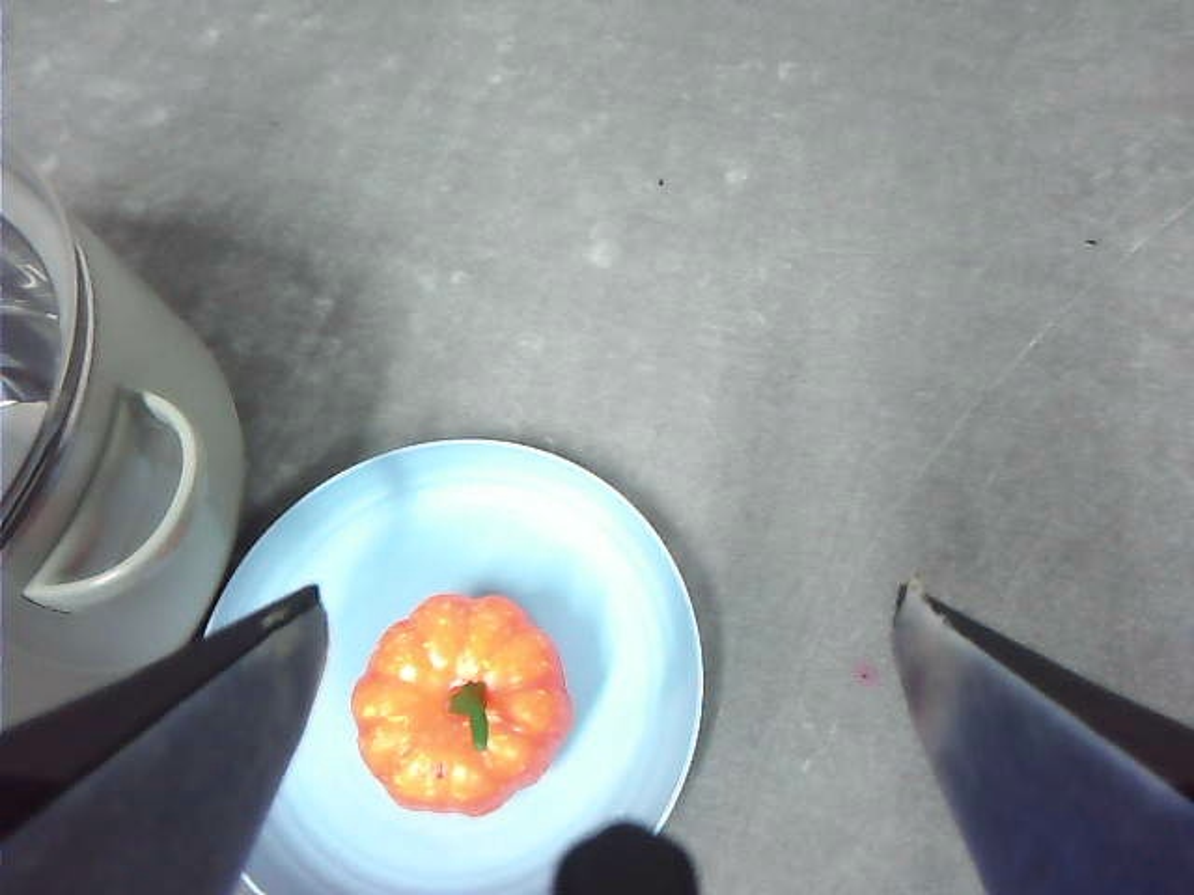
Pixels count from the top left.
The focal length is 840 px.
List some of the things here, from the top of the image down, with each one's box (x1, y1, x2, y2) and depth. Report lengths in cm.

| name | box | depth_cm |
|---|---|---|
| gray pot | [0, 151, 244, 723] | 27.2 |
| light blue plate | [211, 440, 701, 895] | 37.3 |
| orange pumpkin | [353, 595, 571, 815] | 29.0 |

